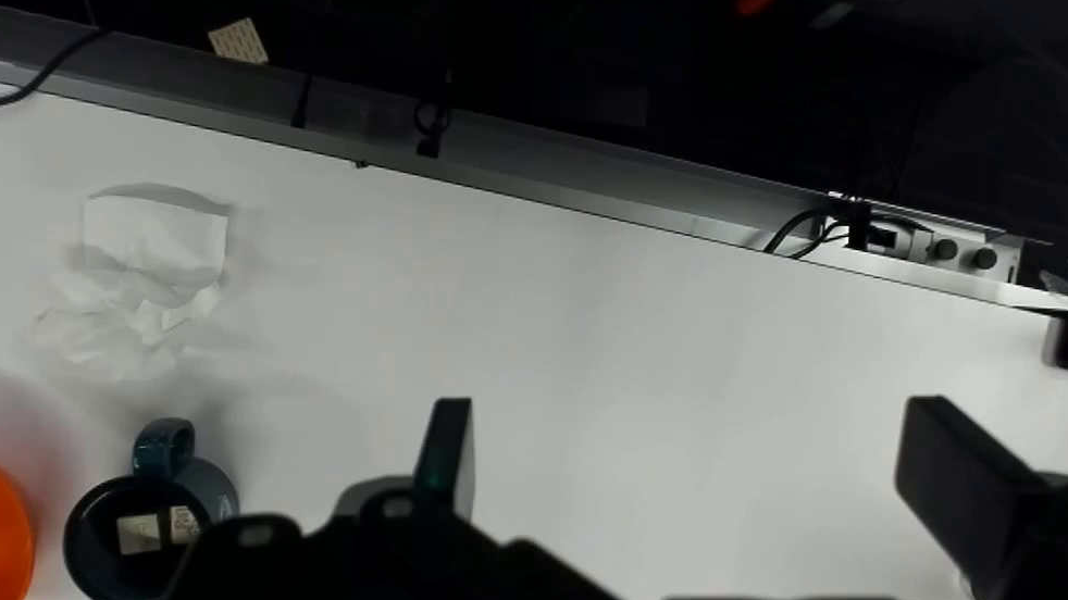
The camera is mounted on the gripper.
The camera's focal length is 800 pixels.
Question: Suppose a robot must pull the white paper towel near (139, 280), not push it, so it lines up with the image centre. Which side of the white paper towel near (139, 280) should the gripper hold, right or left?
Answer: right

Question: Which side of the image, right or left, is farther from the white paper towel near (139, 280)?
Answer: right

